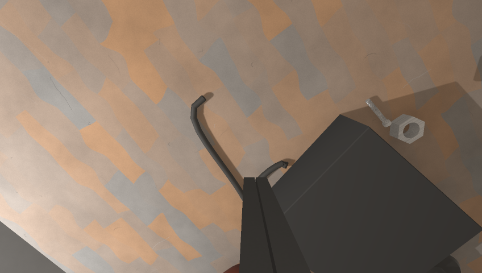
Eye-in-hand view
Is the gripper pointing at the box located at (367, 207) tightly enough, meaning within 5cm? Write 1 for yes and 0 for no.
0
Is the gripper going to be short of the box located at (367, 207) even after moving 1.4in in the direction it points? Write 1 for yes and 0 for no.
1
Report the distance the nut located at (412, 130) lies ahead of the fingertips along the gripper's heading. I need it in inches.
4.0
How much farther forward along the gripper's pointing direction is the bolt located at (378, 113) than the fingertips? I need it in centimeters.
10.1
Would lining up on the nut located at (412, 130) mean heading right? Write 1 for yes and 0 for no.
1
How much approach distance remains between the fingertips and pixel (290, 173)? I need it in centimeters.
9.6
